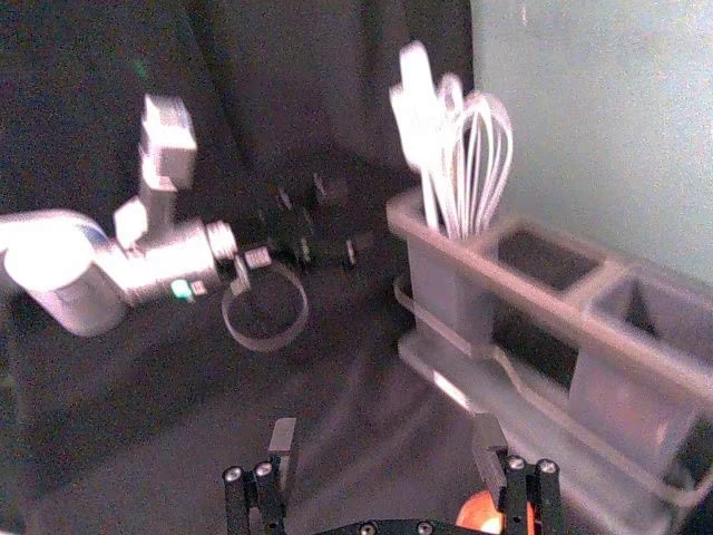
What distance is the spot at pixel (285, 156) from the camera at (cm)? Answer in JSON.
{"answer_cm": 87.9}
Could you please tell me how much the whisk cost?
I'm sorry, but the price of the whisk can't be told from the photo.
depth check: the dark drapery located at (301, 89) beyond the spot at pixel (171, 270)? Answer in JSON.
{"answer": true}
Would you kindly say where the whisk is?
The whisk is in the far compartment of the grey holder.
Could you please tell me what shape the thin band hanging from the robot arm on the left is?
A round loop
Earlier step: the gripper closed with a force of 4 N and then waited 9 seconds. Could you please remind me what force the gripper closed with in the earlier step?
The gripper closed with a force of 4 N.
